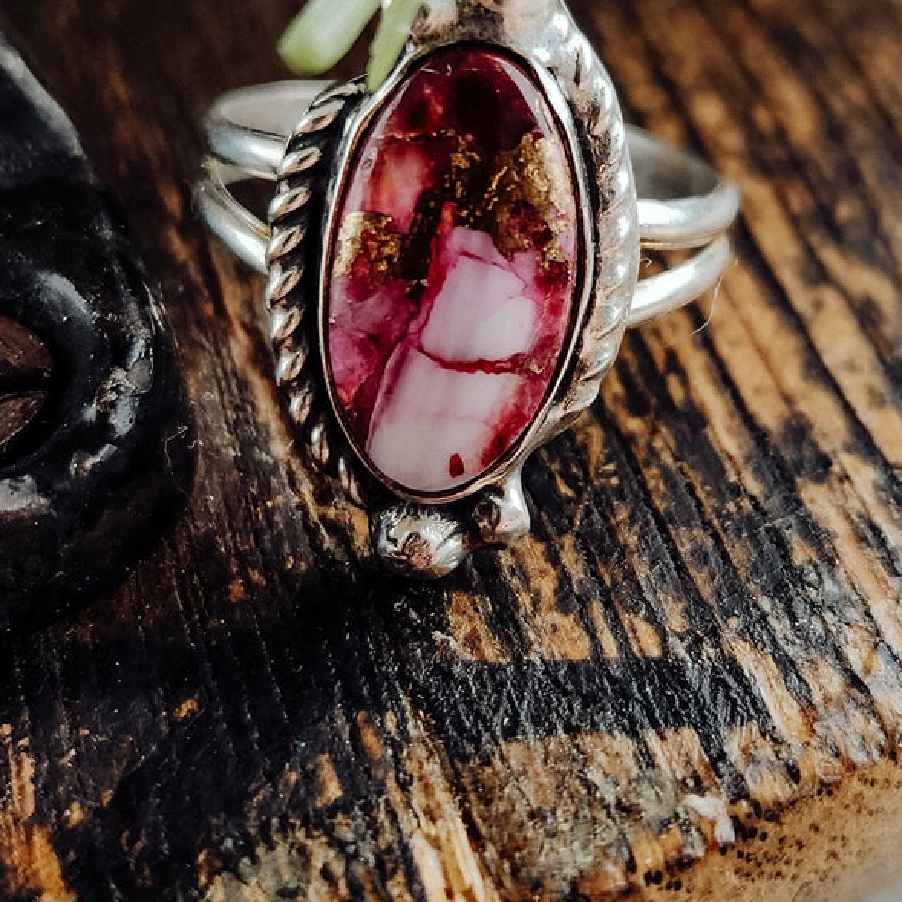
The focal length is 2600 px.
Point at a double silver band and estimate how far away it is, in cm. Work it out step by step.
Location: (657, 183)
Endpoints: (210, 152), (728, 232)
Apparent span = √((728 - 210)² + (232 - 152)²) = 524 px
Real span ≈ 2.2 cm
Depth = focal length × real span / apparent span = 2600 × 2.2 / 524 = 10.9 cm
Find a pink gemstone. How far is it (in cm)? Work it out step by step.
Location: (454, 273)
Endpoints: (421, 495), (480, 48)
Apparent span = √((480 - 421)² + (495 - 48)²) = 451 px
Real span ≈ 1.8 cm
Depth = focal length × real span / apparent span = 2600 × 1.8 / 451 = 10.4 cm
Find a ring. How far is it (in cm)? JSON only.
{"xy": [455, 247], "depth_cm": 10.3}
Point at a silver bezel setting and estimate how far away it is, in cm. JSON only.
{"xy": [310, 215], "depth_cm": 10.4}
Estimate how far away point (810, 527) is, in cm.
10.7
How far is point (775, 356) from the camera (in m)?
0.113
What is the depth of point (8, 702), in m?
0.099
